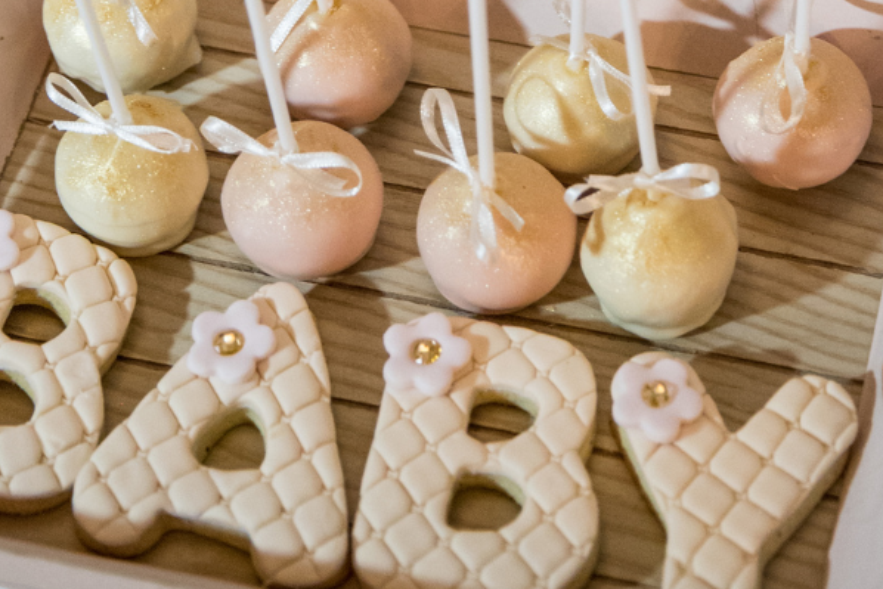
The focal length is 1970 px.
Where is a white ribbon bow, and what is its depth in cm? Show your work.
Location: (471, 173)
Edge pixels: (427, 89), (496, 253)
Apparent size = sqrt((496 - 427)^2 + (253 - 89)^2) = 178 px
True size ≈ 4.6 cm
Depth = focal length * true size / apparent size = 1970 * 4.6 / 178 = 50.9 cm
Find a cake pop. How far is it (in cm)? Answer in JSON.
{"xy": [651, 205], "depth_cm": 50.3}
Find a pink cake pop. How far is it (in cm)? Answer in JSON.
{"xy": [489, 191], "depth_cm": 50.7}
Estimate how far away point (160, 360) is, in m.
0.52
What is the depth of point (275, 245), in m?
0.52
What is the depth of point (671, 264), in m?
0.50
